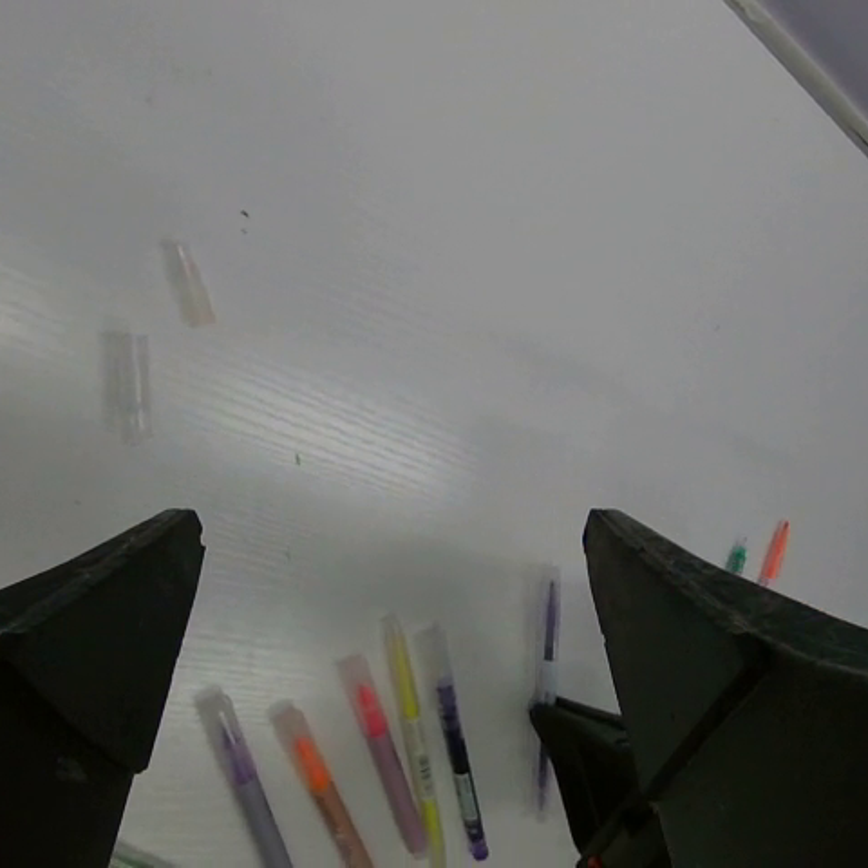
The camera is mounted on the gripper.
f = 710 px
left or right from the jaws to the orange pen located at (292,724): left
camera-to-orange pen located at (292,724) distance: 32cm
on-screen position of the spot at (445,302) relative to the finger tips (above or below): above
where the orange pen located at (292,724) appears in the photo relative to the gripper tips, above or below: below
